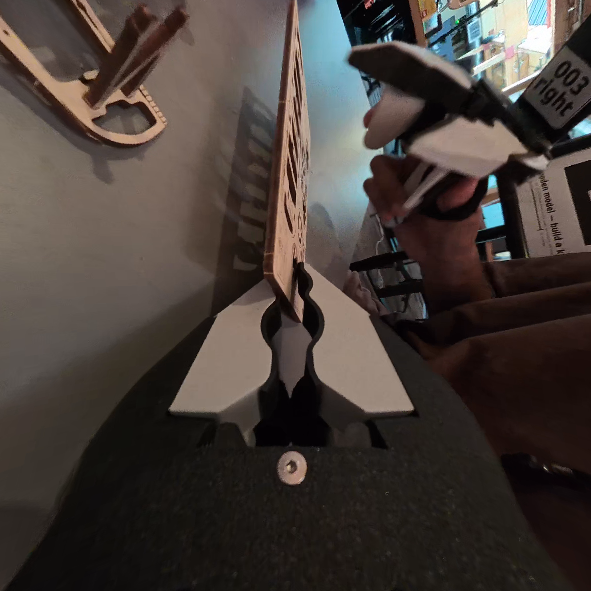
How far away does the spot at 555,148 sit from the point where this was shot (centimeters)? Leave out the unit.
44

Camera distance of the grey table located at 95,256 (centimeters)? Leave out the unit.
8

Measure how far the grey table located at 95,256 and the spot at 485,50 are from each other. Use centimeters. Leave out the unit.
664

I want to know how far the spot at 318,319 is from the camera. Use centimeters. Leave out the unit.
10

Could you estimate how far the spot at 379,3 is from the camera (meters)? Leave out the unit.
1.74

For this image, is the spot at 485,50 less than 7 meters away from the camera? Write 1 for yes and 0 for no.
1

